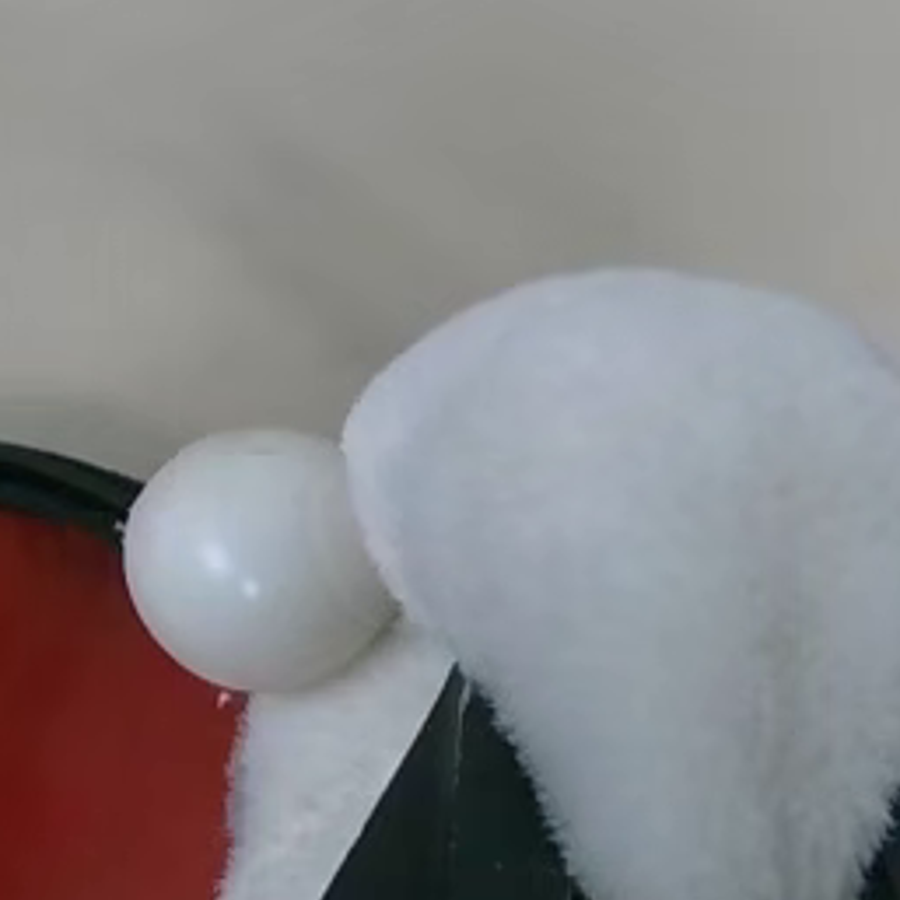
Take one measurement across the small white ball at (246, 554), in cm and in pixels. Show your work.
True size ≈ 2.0 cm
Edges: (205, 438), (294, 689)
Apparent size = √((294 − 205)² + (689 − 438)²) = 266 px
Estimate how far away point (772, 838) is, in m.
0.065
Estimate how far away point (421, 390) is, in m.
0.089
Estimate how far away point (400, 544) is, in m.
0.086
